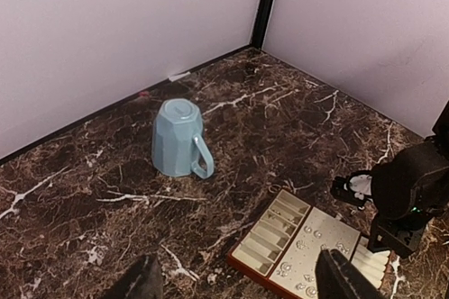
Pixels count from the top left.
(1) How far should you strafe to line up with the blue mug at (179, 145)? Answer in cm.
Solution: 8.4 cm to the left
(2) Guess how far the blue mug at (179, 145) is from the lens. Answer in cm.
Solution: 45.2 cm
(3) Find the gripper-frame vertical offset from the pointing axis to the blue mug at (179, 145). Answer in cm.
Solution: 15.2 cm down
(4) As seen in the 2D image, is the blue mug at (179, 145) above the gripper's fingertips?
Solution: yes
